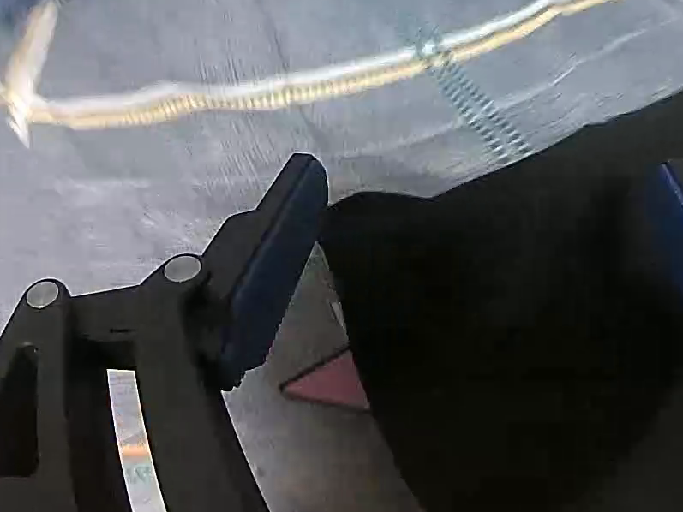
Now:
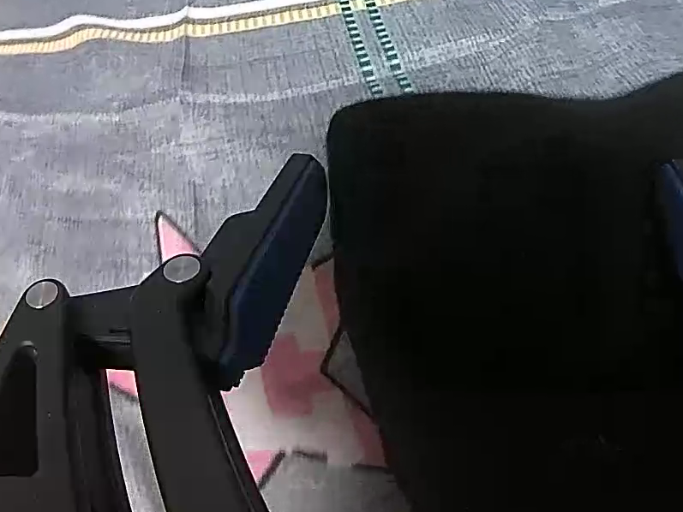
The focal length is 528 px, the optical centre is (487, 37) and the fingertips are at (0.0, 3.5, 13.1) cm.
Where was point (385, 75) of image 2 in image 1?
[483, 118]
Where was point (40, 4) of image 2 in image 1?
[106, 77]
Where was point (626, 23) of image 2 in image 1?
[639, 55]
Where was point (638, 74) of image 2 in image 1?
[658, 94]
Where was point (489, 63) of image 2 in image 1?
[556, 100]
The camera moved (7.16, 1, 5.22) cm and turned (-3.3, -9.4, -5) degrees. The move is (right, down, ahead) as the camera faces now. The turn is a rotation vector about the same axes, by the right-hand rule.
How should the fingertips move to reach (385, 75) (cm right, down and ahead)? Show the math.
In image 1: (483, 118)
Lens distortion: small
Corrected for the turn = (483, 118) rotated by (3.3, 9.4, 5) degrees = (564, 91)
Shift in x = 564 - 385 = 179 px
Pixels from centre = 564 - 487 = 77 px
Depth = (focal length × move right - pixels from centre × move ahead) / shift = (528 × 7.16 - 77 × 5.22) / 179 = (3780.48 - 401.94) / 179 = 3378.54 / 179 = 18.9 cm
Right of the camera = (x - centre x) × depth / focal length = (385 - 487) × 18.9 / 528 = -3.7 cm
Down from the camera = (y - centre y) × depth / focal length = (75 - 37) × 18.9 / 528 = 1.4 cm
Offset = (right, down, depth) - fingertips = (-3.7, 1.4, 18.9) - (0.0, 3.5, 13.1) = (-3.7, -2.1, 5.8) cm
Would closing now pinch that exact spot? no
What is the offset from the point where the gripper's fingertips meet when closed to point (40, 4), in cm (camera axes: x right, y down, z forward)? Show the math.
In image 1: (106, 77)
Lens distortion: too large to triangulate
Estimated depth ≈ 19.8 cm
Right of the camera ≈ -22.9 cm
Down from the camera ≈ -1.7 cm
Offset = (right, down, depth) - fingertips = (-22.9, -1.7, 19.8) - (0.0, 3.5, 13.1) = (-22.9, -5.2, 6.7) cm
Would closing now pinch that exact spot? no
